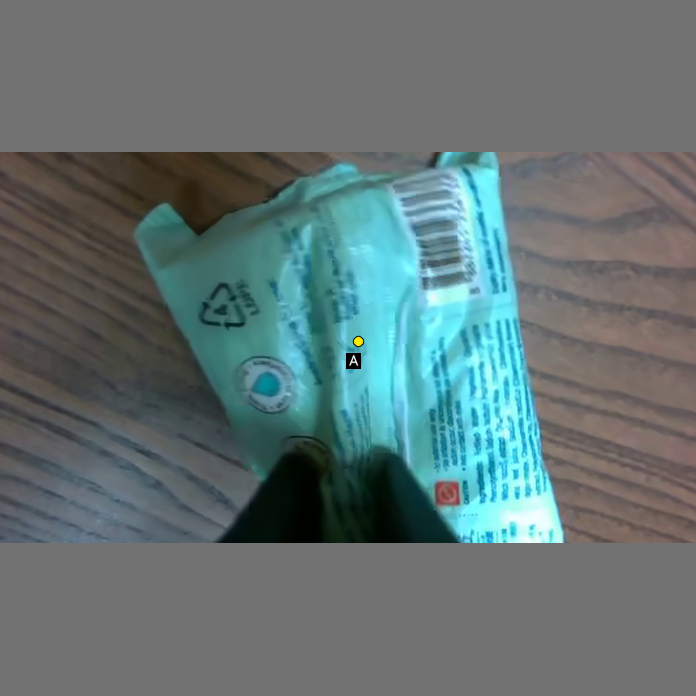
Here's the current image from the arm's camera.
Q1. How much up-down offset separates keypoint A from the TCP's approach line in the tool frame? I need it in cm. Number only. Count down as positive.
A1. -3.5

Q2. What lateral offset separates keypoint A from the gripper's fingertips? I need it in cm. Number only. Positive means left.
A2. -0.6

